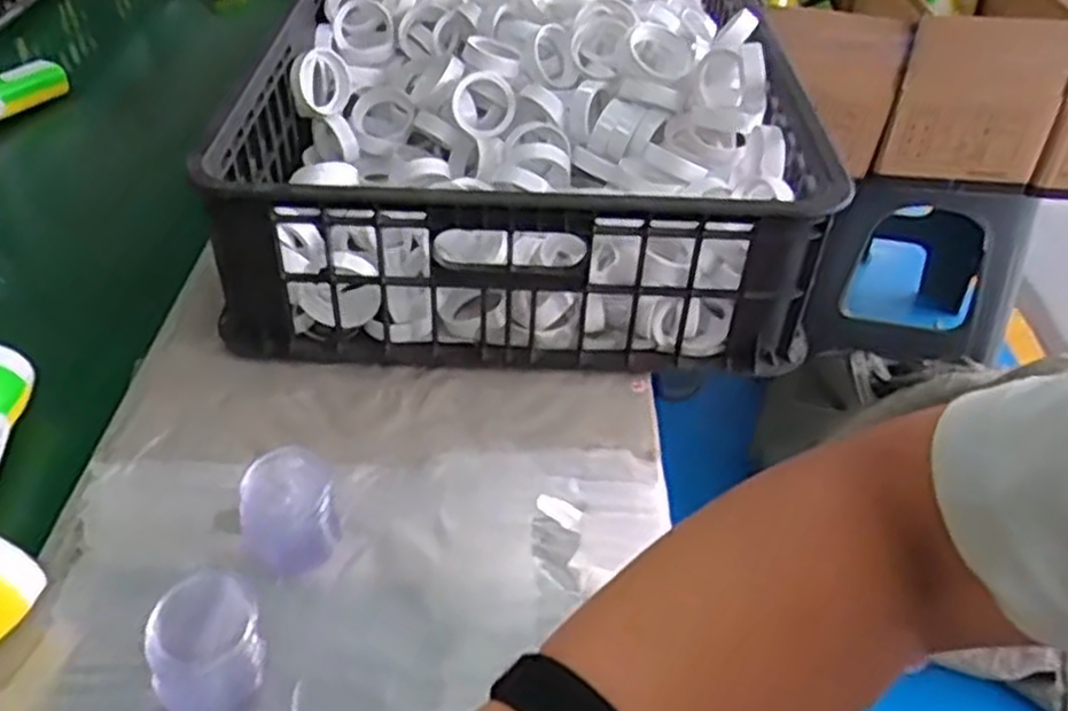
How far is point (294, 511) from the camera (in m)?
0.452
